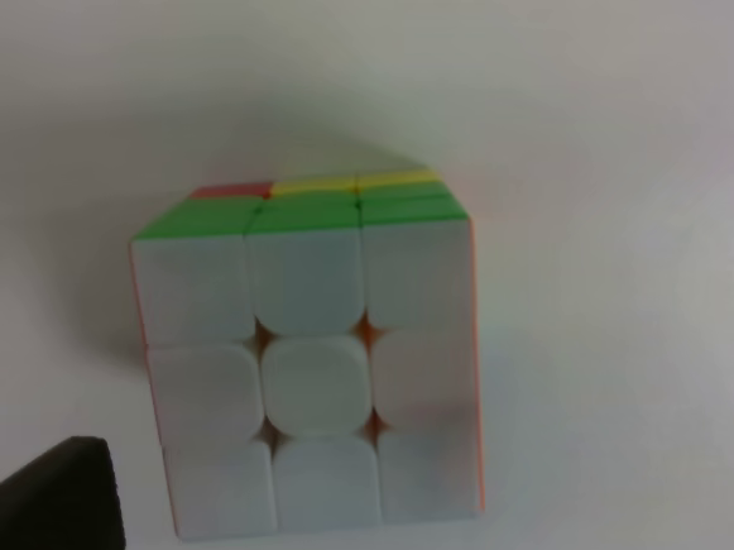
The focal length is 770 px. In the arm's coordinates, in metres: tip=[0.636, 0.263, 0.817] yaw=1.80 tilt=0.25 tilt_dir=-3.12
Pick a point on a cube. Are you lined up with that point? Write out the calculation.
Cube: at (311, 381)
Going straight down, the gripper lands at: (424, 450)
Gap right in the picture: about -0.019 m
Gap up in the picture: about 0.013 m
Picture right, in the arm's axes = (cos(yaw), sin(yaw)) = (cos(1.80), sin(1.80)) = (-0.227, 0.974)
Picture up, in the arm's axes = (-sin(yaw), cos(yaw)) = (-0.974, -0.227)
Move = gap right * picture right + gap up * picture up = -0.019 * (-0.227, 0.974) + 0.013 * (-0.974, -0.227) = (-0.008, -0.021) m
New position = tip + move = (0.636, 0.263) + (-0.008, -0.021) = (0.628, 0.242) m
Length of the move = sqrt((-0.008)^2 + (-0.021)^2) = 0.022 m
Lined up (within 0.02 m)? 0.022 >= 0.02, so no
